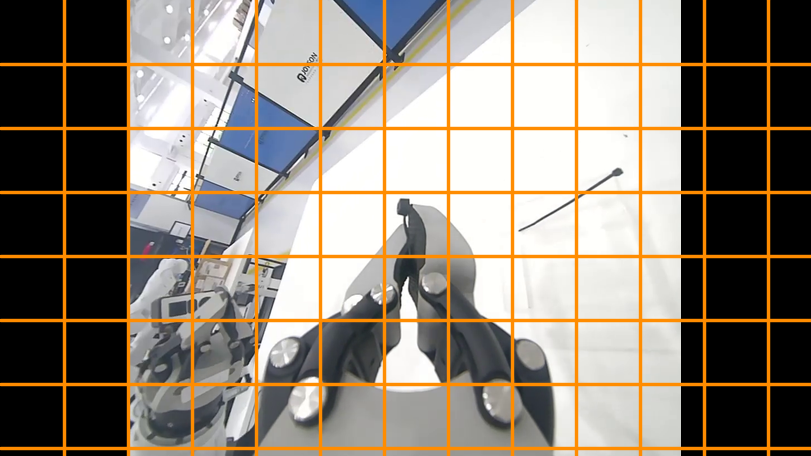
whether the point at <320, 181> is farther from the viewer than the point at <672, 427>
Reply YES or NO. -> YES
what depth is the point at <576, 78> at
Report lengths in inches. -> Relative to the camera, the point at <576, 78> sits at a depth of 10.5 in.
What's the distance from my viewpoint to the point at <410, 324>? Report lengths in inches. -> Relative to the camera, the point at <410, 324> sits at a depth of 12.5 in.
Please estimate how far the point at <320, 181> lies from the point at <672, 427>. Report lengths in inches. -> The estimated distance from the point at <672, 427> to the point at <320, 181> is 31.7 in.
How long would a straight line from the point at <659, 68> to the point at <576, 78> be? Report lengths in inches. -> A straight line from the point at <659, 68> to the point at <576, 78> would be 2.8 in long.
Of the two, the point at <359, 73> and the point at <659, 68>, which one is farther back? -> Measured from the camera, the farther of the point at <359, 73> and the point at <659, 68> is the point at <359, 73>.
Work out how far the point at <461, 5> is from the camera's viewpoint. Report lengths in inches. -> In this image, the depth of the point at <461, 5> is roughly 69.5 in.
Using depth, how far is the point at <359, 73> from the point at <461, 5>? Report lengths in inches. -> In the real scene, the point at <359, 73> and the point at <461, 5> are separated by 43.8 in, point to point.
